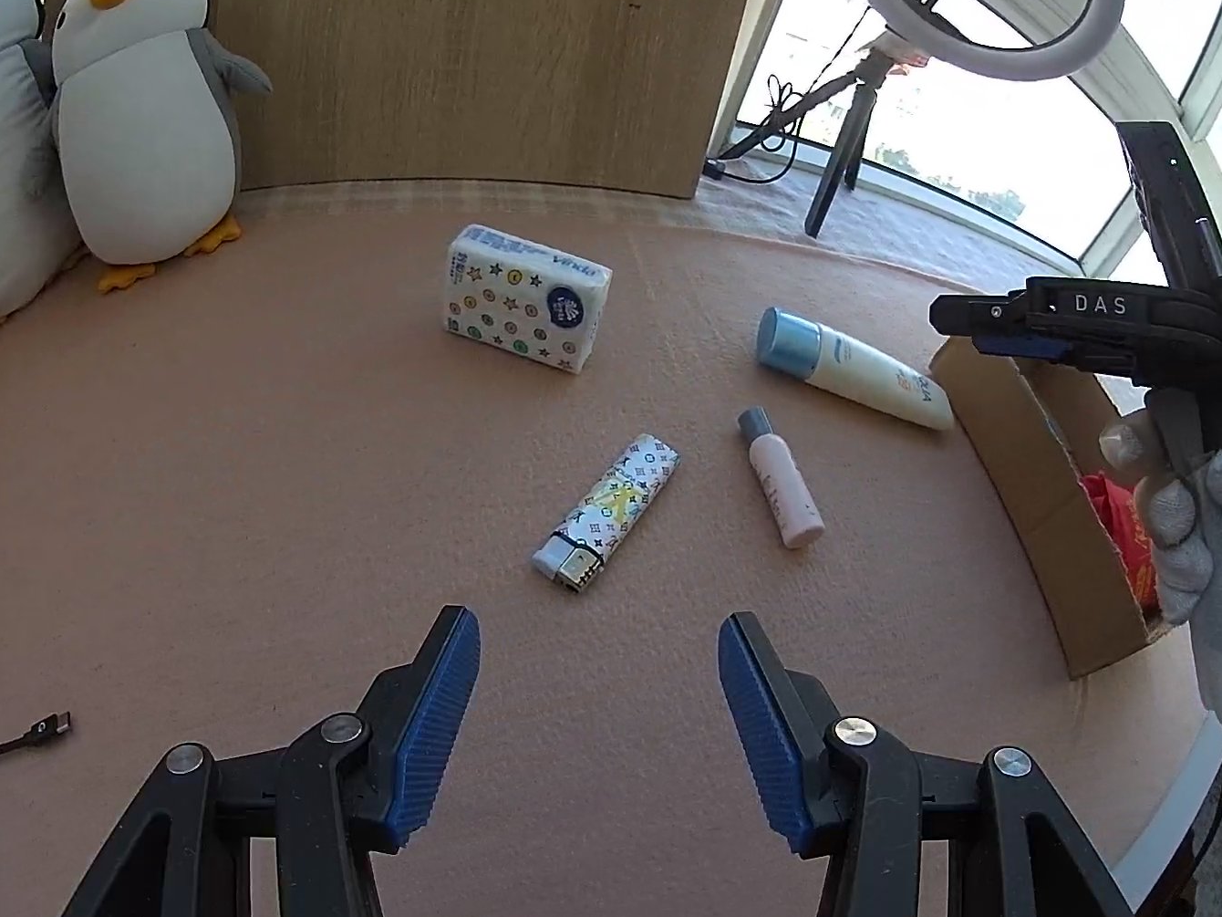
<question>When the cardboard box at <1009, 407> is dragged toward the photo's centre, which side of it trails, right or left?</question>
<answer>Right.</answer>
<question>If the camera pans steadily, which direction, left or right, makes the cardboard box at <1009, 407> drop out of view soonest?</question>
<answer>Left.</answer>
